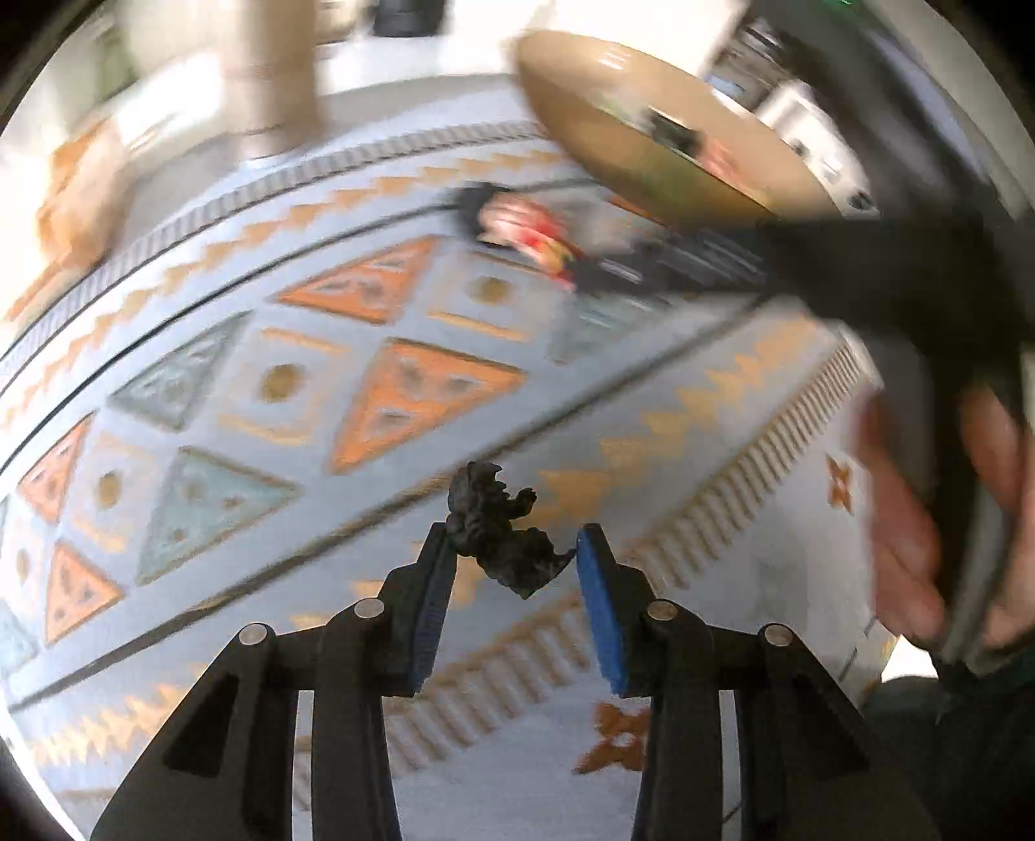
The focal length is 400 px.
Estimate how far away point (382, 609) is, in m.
0.08
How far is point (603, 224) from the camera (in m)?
0.21
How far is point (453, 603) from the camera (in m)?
0.13
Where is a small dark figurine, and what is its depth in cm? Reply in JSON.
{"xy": [519, 559], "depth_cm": 11.4}
